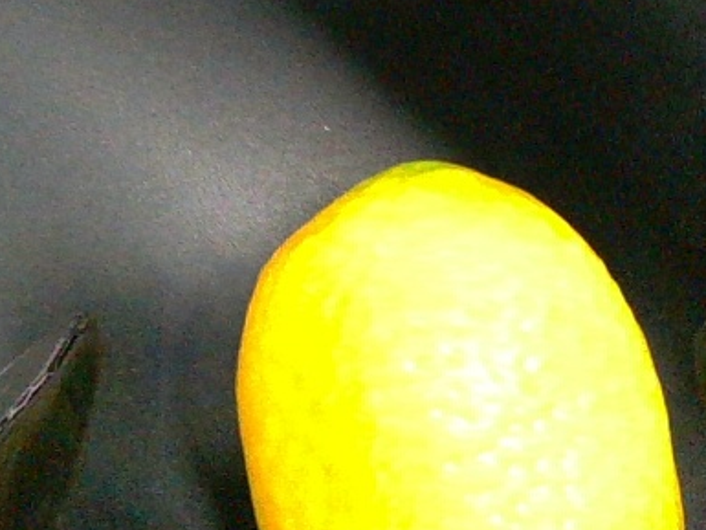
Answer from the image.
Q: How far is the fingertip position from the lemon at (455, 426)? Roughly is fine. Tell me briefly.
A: The Euclidean distance from the gripper fingertips to the lemon at (455, 426) is 1 in.
